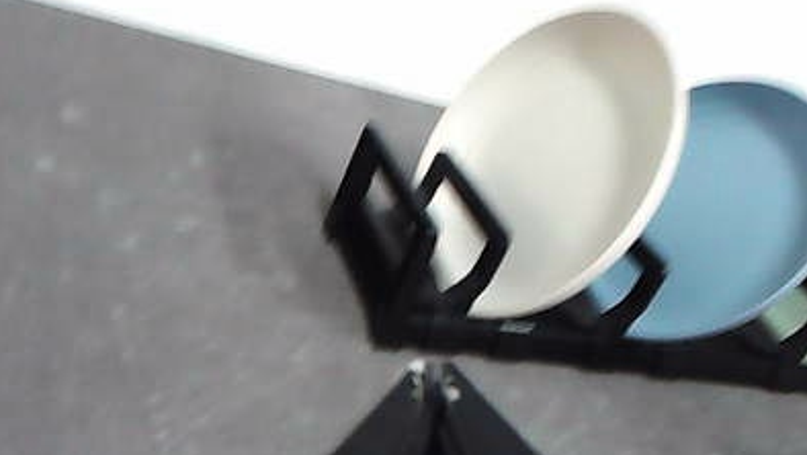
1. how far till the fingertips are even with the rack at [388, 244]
Around 374 mm
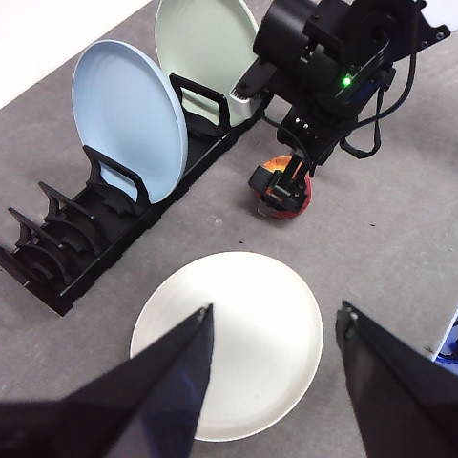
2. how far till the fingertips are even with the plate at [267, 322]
Around 304 mm
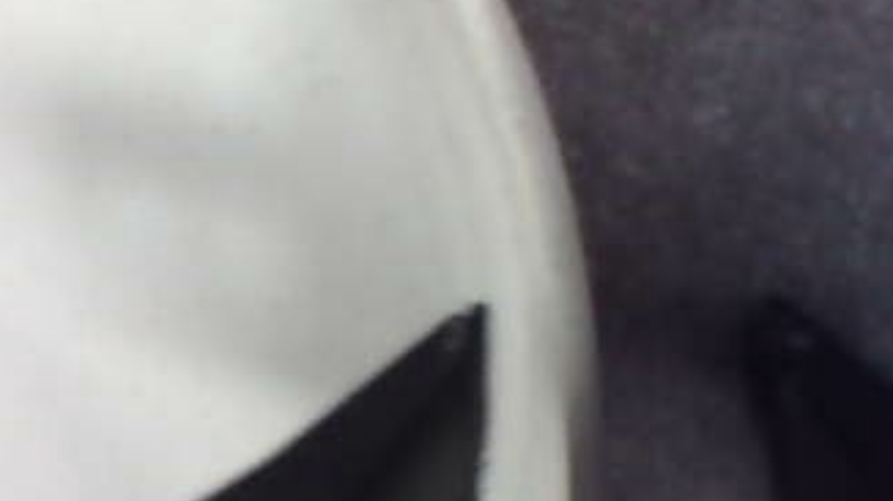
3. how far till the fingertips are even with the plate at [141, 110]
Around 21 mm
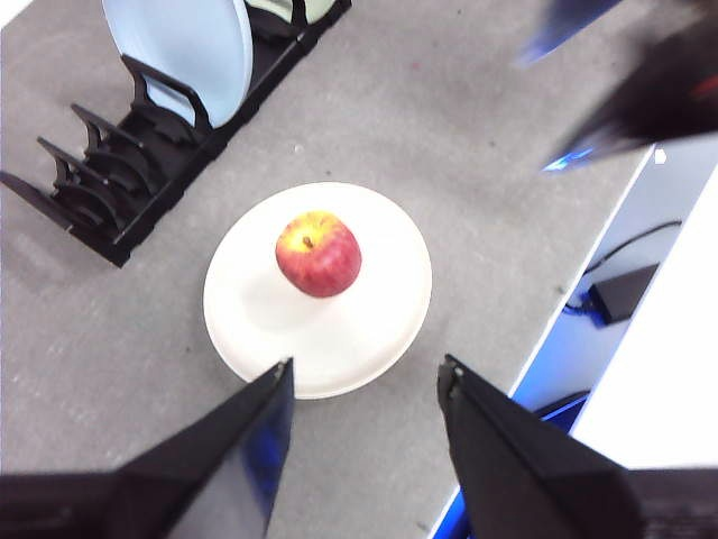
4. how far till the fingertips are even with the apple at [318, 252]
Around 268 mm
